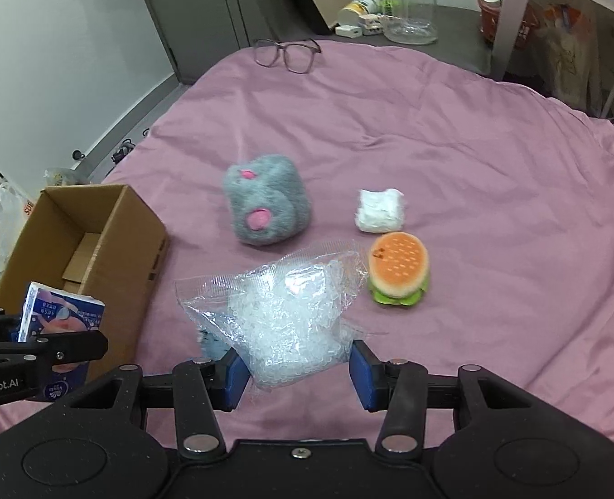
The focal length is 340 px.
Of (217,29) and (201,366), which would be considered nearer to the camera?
(201,366)

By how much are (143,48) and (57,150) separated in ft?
2.00

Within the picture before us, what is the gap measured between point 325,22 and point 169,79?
1.14 m

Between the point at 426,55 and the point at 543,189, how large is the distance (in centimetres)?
29.3

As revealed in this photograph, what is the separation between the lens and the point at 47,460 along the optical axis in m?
0.04

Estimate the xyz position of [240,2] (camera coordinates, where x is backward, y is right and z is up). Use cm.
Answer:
(-100.0, -24.0, 92.3)

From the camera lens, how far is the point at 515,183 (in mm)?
316

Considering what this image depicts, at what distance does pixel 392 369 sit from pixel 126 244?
265 mm

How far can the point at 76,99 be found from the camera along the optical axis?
3.467ft

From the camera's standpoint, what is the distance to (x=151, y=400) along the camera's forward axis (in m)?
0.08

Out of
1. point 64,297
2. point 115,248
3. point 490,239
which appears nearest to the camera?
point 64,297

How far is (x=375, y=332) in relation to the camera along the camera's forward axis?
0.850ft

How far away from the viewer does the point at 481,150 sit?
34.9 centimetres

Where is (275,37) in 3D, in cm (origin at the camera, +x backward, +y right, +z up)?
(-62.1, -6.4, 45.5)

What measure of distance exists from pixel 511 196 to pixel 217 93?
0.44 meters

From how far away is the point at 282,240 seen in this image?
326 millimetres

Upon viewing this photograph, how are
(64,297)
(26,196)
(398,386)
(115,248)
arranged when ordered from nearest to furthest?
(398,386), (64,297), (115,248), (26,196)

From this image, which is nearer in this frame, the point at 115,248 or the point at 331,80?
the point at 115,248

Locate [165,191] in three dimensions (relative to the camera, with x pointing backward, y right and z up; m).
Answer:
(-0.397, -0.177, 0.074)

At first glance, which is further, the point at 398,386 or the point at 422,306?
the point at 422,306

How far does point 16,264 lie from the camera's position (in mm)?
272

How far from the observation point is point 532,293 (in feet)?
0.82

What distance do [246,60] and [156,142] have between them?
23.1cm
